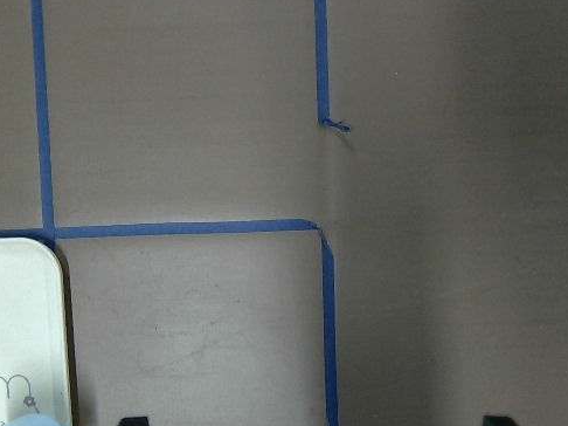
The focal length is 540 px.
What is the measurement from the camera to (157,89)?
0.458 metres

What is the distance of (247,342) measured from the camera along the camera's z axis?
1.514 ft

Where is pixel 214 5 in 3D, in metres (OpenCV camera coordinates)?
(-0.058, -0.173, 0.455)

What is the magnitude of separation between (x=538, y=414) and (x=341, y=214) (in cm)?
24.0

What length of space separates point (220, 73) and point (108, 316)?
0.229 m

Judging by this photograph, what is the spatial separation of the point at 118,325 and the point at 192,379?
0.079 meters

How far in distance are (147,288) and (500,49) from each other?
0.357m

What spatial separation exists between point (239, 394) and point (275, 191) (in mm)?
178

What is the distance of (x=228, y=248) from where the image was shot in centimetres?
46.0

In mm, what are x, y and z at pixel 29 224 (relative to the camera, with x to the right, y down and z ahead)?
(-219, 10, 463)

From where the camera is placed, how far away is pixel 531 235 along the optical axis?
0.454 metres

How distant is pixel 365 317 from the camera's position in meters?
0.459

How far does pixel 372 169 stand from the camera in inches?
17.93

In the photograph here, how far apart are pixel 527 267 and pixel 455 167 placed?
10.4cm

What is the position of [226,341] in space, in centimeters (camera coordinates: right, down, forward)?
(-5.0, 11.0, 46.2)

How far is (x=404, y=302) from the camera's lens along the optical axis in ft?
1.502

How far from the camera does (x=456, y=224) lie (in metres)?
0.455

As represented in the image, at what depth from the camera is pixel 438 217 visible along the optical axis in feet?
1.494
